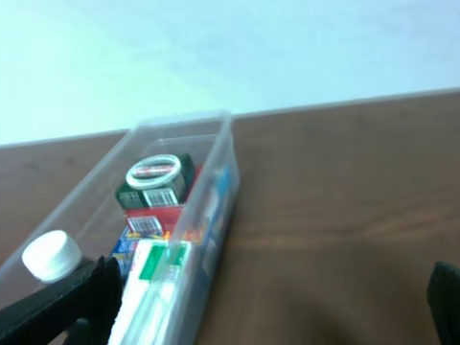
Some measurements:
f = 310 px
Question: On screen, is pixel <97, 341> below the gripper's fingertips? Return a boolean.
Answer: true

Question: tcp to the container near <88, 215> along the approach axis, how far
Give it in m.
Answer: 0.187 m

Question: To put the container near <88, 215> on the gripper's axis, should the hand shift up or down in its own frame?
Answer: down

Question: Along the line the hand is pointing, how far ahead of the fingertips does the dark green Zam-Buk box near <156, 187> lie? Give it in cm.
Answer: 18.8 cm

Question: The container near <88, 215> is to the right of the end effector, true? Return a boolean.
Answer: false

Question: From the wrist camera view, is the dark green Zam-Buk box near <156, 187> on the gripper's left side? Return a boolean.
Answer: true

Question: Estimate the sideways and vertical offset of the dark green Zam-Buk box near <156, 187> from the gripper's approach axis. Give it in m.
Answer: left 0.112 m, then down 0.064 m

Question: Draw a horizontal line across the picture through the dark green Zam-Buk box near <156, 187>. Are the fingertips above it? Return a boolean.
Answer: false

